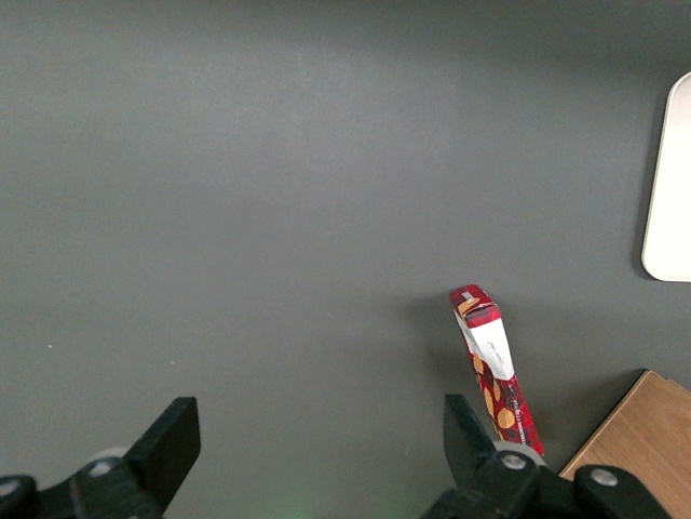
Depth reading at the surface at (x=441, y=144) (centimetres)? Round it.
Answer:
around 56 centimeters
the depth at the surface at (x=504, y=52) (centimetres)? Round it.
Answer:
around 53 centimeters
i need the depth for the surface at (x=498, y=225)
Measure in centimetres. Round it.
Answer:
around 57 centimeters
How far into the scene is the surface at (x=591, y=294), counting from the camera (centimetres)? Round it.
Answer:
around 58 centimeters
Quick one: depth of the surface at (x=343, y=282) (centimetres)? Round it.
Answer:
around 61 centimeters
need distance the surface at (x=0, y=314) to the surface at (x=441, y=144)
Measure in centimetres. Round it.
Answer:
around 73 centimeters
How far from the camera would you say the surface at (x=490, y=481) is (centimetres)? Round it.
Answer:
around 10 centimeters
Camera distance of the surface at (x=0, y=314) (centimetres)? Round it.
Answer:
around 66 centimeters
